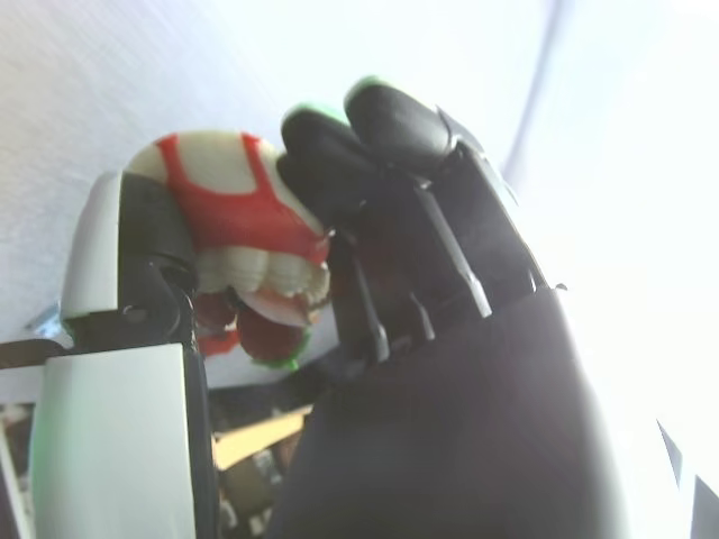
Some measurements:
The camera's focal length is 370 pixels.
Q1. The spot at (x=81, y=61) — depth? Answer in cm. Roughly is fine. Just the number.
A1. 15

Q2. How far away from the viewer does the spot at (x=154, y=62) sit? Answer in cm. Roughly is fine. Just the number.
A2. 17

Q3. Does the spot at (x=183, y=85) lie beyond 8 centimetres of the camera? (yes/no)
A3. yes

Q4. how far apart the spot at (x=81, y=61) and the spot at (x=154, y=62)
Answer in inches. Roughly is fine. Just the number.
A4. 1

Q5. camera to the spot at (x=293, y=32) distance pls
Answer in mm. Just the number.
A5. 190

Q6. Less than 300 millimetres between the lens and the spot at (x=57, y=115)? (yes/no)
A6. yes

